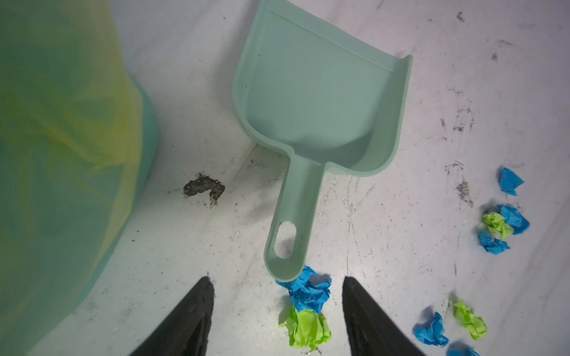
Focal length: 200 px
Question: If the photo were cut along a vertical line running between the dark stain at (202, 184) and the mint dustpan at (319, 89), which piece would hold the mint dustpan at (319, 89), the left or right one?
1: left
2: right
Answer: 2

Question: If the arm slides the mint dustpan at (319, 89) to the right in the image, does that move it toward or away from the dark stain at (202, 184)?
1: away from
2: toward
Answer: 1

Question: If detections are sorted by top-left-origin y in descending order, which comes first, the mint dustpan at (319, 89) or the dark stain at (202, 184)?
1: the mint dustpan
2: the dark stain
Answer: 2

